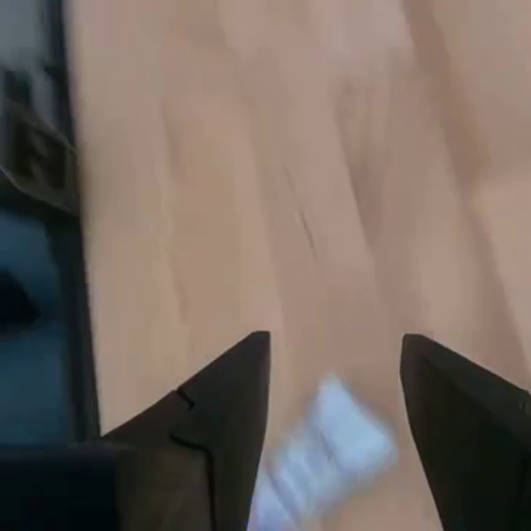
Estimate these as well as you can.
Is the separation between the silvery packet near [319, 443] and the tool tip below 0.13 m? yes
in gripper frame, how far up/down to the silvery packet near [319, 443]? down: 0.078 m
